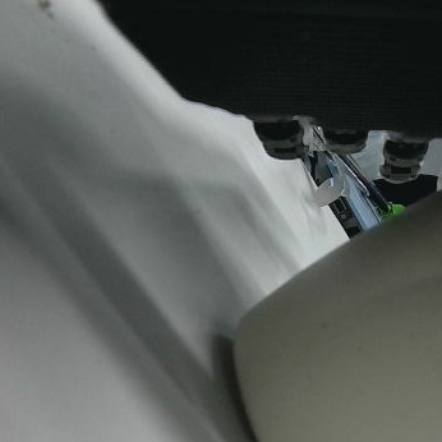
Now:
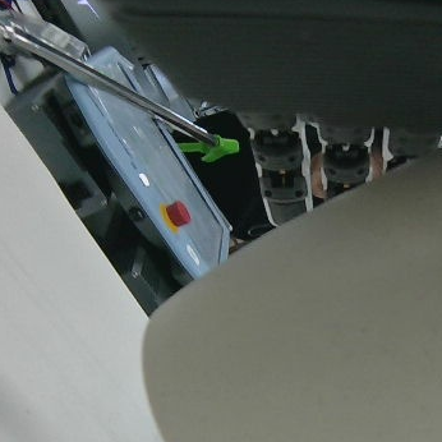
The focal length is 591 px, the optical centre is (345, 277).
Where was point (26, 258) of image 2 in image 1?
hidden
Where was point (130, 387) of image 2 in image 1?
out of view
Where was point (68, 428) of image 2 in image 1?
out of view
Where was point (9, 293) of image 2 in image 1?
hidden
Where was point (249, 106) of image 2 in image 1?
on the gripper
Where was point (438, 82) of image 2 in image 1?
on the gripper
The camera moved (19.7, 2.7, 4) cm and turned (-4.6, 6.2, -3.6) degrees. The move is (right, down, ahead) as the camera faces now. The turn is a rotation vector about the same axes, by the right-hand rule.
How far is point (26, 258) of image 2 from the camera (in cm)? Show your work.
Same point in image 1: hidden, so can't triangulate
Estimated depth ≈ 39.7 cm
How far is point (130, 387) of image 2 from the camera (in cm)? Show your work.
Same point in image 1: out of view, so can't triangulate
Estimated depth ≈ 45.8 cm
